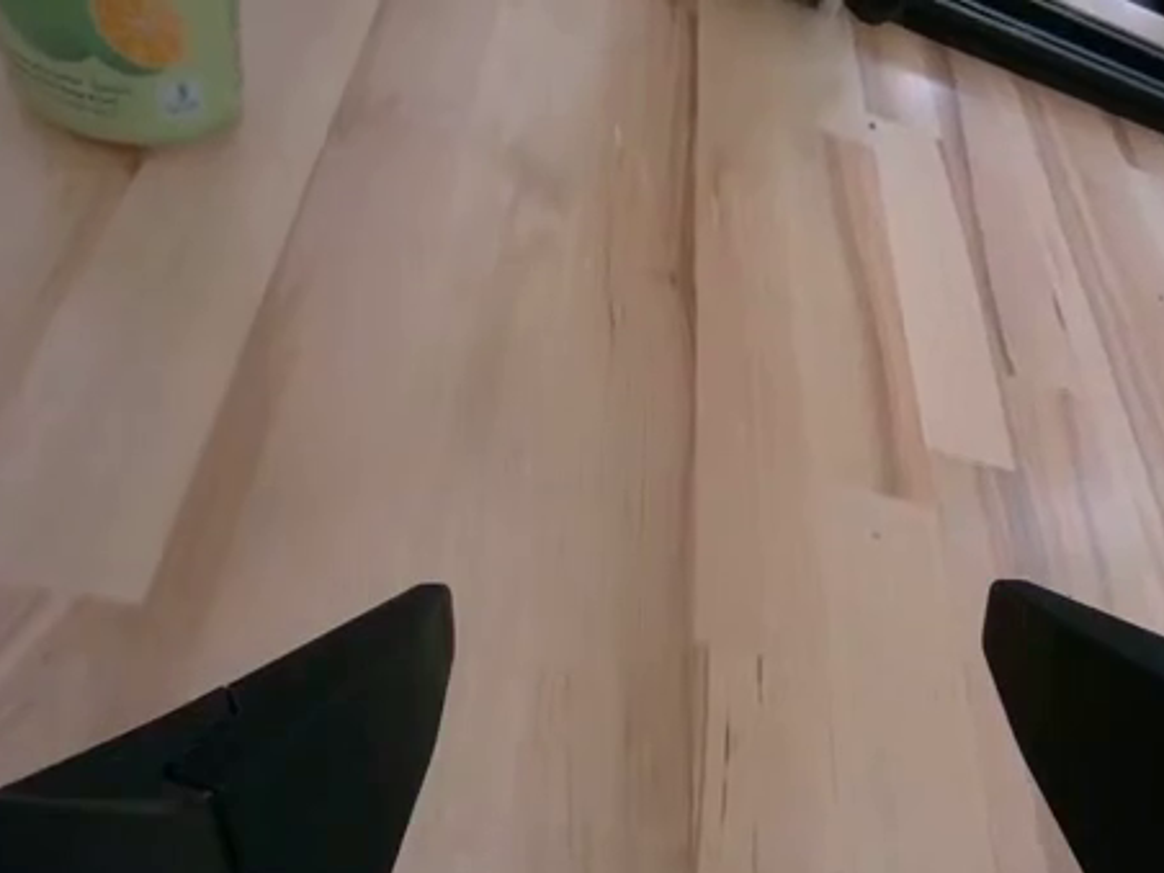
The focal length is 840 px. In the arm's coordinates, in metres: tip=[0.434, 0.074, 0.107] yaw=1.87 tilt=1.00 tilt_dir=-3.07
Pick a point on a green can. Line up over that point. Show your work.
Green can: pixel (122, 65)
Going straight down, the gripper lands at: (533, 804)
Offset right in the picture ≈ -0.143 m
Offset up in the picture ≈ 0.183 m
Picture right, in the arm's axes = (cos(yaw), sin(yaw)) = (cos(1.87), sin(1.87)) = (-0.295, 0.956)
Picture up, in the arm's axes = (-sin(yaw), cos(yaw)) = (-0.956, -0.295)
Move = offset right × picture right + offset up × picture up = -0.143 × (-0.295, 0.956) + 0.183 × (-0.956, -0.295) = (-0.133, -0.191) m
Target = tip + move = (0.434, 0.074) + (-0.133, -0.191) = (0.301, -0.117) m
Distance to move = √((-0.133)² + (-0.191)²) = 0.233 m
Lined up already (within 0.02 m)? 0.233 ≥ 0.02, so no
